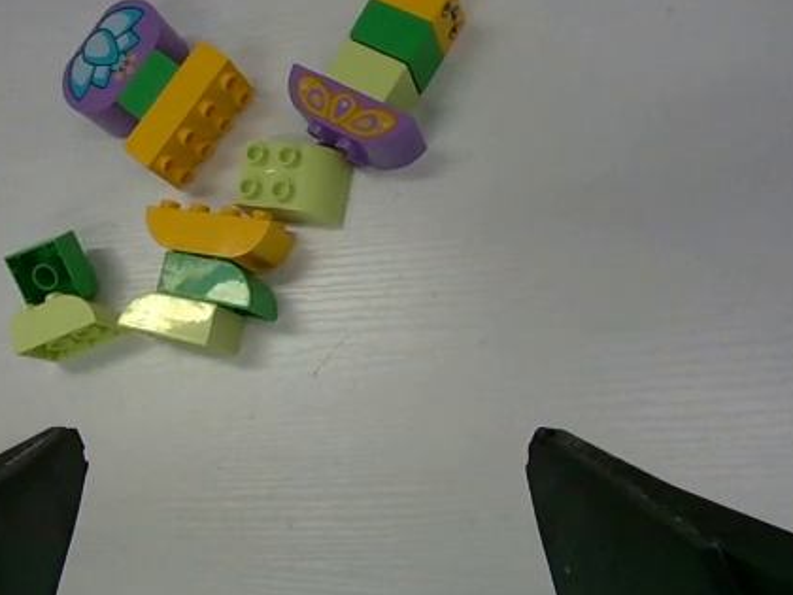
1. If you had to point to where the yellow lego located at (197, 108) isn't, would you point left or right of centre?
right
2. Were the purple brick located at (129, 31) moved across to the gripper's other side, would it appear right of the gripper in the image?
yes
